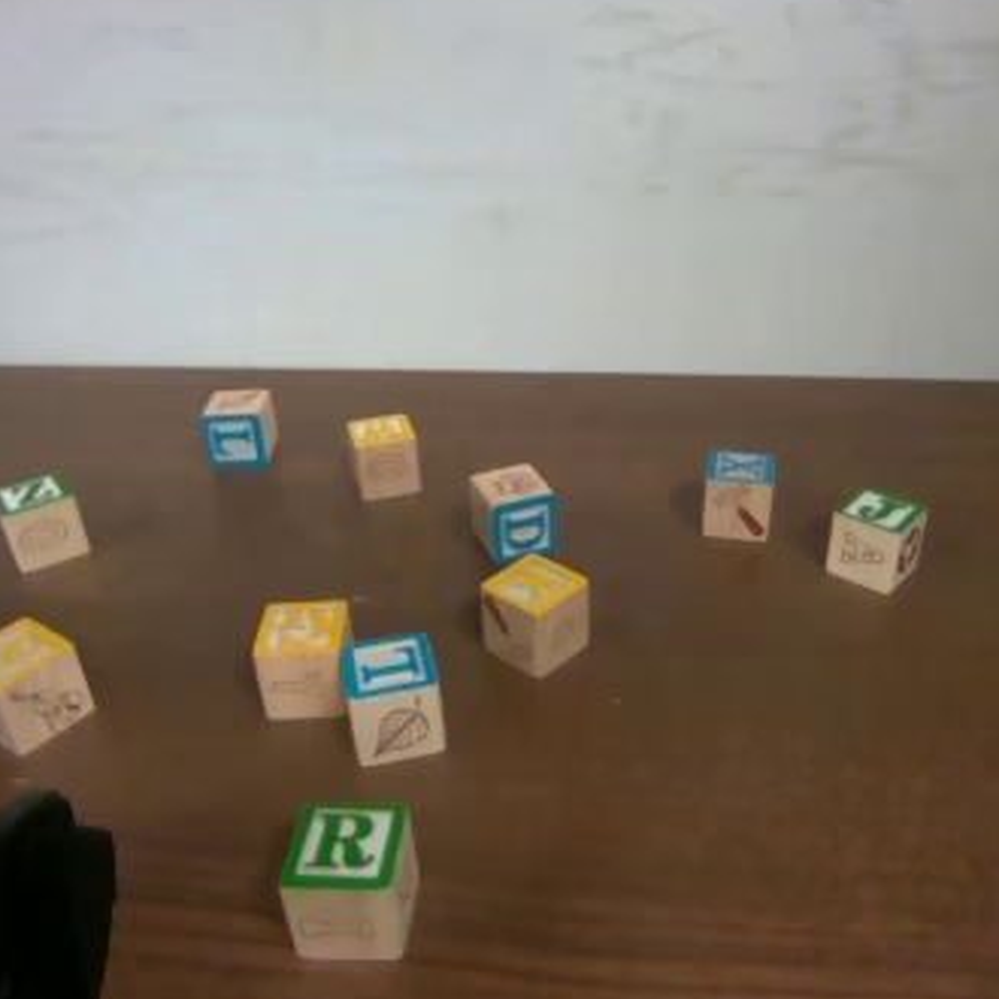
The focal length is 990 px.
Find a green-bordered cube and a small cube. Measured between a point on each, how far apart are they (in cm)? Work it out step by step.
Green-bordered cube: pixel (37, 510), depth ≈ 43.4 cm
Small cube: pixel (879, 519), depth ≈ 41.3 cm
Offset across the image ≈ 36.6 cm
Depth offset = 43.4 − 41.3 = 2.1 cm
Straight-line distance = √(offset across the image² + depth offset²) = √(36.6² + 2.1²) = 36.7 cm
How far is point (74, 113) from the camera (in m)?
0.57
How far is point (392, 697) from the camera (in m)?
0.32
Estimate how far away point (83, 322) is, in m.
0.63
